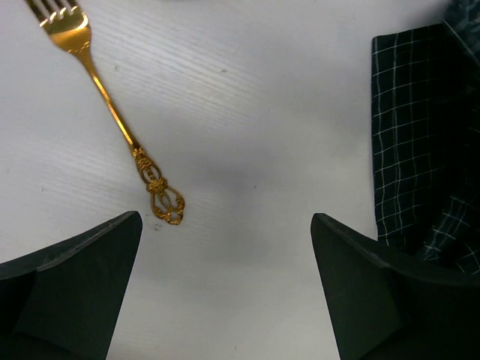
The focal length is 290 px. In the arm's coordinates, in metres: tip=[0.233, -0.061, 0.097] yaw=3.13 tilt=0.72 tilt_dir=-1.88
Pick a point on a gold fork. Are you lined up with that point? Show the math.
Gold fork: at (65, 25)
Where the gripper would land if lowered vertically: (202, 184)
Error right in the picture ≈ -0.087 m
Error up in the picture ≈ 0.109 m
Picture right, in the arm's axes = (cos(yaw), sin(yaw)) = (cos(3.13), sin(3.13)) = (-1.000, 0.012)
Picture up, in the arm's axes = (-sin(yaw), cos(yaw)) = (-0.012, -1.000)
Move = error right × picture right + error up × picture up = -0.087 × (-1.000, 0.012) + 0.109 × (-0.012, -1.000) = (0.086, -0.110) m
Goal = tip + move = (0.233, -0.061) + (0.086, -0.110) = (0.319, -0.171) m
Length of the move = √(0.086² + (-0.110)²) = 0.140 m
Lined up (within 0.02 m)? 0.140 ≥ 0.02, so no
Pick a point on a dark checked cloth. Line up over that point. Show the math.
Dark checked cloth: at (425, 67)
Where the gripper would land if lowered vertically: (202, 184)
Error right in the picture ≈ 0.187 m
Error up in the picture ≈ 0.095 m
Picture right, in the arm's axes = (cos(yaw), sin(yaw)) = (cos(3.13), sin(3.13)) = (-1.000, 0.012)
Picture up, in the arm's axes = (-sin(yaw), cos(yaw)) = (-0.012, -1.000)
Move = error right × picture right + error up × picture up = 0.187 × (-1.000, 0.012) + 0.095 × (-0.012, -1.000) = (-0.188, -0.093) m
Goal = tip + move = (0.233, -0.061) + (-0.188, -0.093) = (0.045, -0.154) m
Length of the move = √((-0.188)² + (-0.093)²) = 0.210 m
Lined up before the move (within 0.02 m)? 0.210 ≥ 0.02, so no
